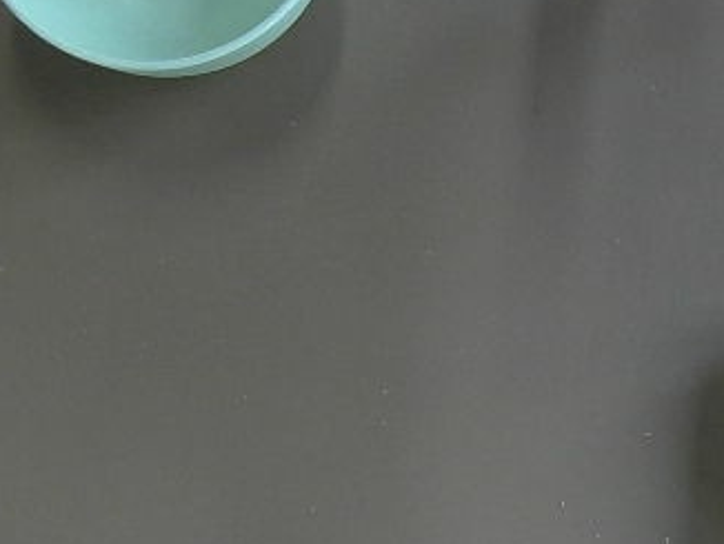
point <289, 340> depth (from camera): 0.42m
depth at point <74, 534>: 0.42m
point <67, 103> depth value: 0.44m
